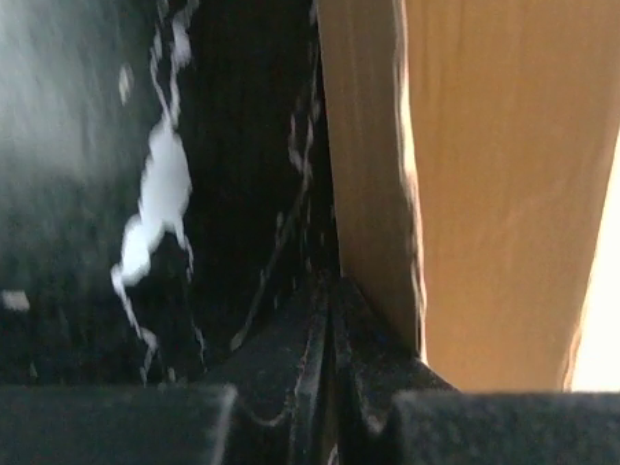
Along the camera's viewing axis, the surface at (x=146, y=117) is 10 centimetres out.
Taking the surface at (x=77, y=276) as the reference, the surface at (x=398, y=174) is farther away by 2 centimetres.
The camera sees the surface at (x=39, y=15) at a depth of 8 centimetres.
